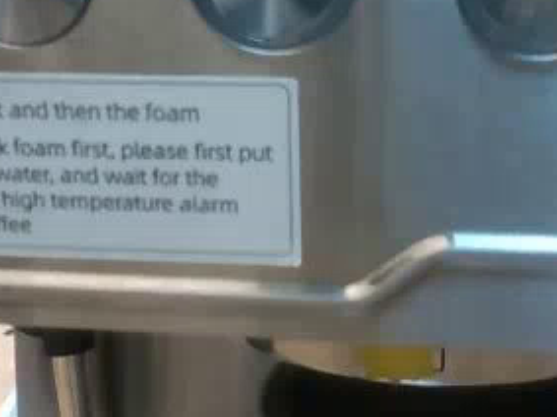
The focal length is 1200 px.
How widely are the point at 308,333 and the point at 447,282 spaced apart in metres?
0.02

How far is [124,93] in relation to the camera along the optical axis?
149 millimetres

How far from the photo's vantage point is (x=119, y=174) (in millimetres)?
153

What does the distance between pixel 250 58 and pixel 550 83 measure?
0.115 ft

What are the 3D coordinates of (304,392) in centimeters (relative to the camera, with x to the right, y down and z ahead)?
(0.5, 3.2, 20.9)

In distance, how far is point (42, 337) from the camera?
0.929 feet

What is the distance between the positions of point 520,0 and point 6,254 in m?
0.07

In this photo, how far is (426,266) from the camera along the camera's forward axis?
0.502 ft

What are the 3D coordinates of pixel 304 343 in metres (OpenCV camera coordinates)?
(0.004, 0.020, 0.174)

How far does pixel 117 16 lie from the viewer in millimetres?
145

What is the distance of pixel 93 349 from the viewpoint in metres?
0.28

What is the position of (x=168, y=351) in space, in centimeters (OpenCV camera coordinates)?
(-2.6, 3.4, 28.3)

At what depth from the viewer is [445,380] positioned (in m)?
0.18

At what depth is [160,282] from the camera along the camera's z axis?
6.24 inches

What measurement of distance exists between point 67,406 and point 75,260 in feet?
0.45

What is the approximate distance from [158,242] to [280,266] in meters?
0.02

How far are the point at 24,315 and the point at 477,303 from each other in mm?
61

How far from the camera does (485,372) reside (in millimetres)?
177
